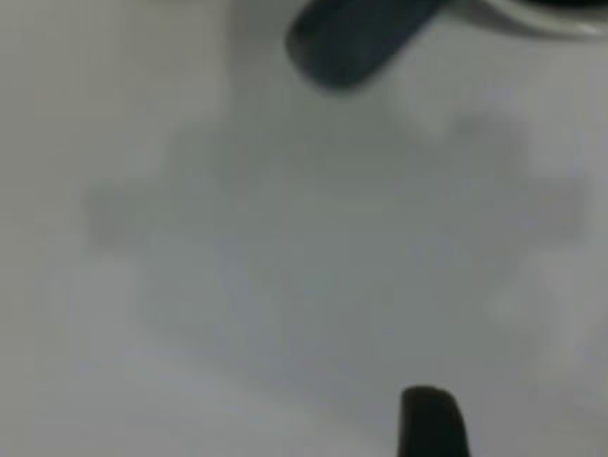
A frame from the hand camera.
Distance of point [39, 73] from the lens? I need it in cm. Approx. 28.2 cm.
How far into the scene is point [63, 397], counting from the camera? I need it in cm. Approx. 32.1 cm.
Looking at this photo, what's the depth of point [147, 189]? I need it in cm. Approx. 29.5 cm.
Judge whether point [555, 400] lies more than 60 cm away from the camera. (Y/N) N.
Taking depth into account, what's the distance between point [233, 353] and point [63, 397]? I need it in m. Approx. 0.066 m.
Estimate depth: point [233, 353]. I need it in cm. Approx. 31.5 cm.
